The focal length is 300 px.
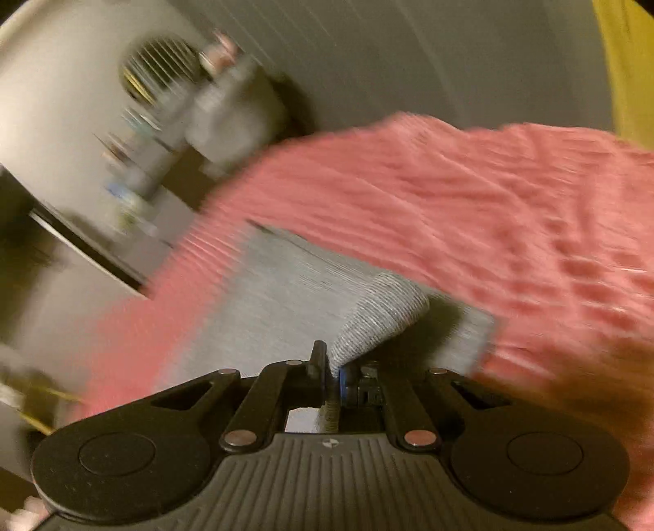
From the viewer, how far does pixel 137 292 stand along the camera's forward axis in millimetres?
1418

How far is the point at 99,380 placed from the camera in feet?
1.571

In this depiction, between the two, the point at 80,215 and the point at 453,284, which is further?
the point at 80,215

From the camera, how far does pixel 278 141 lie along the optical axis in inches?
52.35

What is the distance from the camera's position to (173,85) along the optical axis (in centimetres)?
134.0

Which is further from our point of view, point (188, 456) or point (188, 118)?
point (188, 118)

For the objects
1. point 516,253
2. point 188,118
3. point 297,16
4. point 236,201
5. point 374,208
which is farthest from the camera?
point 188,118

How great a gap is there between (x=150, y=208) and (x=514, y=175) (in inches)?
56.03

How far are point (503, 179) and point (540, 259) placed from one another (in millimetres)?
83

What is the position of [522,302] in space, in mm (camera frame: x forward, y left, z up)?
(146, -106, -14)

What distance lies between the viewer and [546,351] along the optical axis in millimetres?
126

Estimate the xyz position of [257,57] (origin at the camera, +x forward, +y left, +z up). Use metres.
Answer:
(1.261, 0.382, 1.137)

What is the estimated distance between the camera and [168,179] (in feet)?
4.117

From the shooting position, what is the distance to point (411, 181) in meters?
0.251

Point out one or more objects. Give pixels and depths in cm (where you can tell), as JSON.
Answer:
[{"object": "pants", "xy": [285, 294]}, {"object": "bedspread", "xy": [510, 228], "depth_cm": 17.4}]

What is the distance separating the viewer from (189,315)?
0.362 m

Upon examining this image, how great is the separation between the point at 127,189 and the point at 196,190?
45.3 centimetres

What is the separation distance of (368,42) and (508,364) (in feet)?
3.583
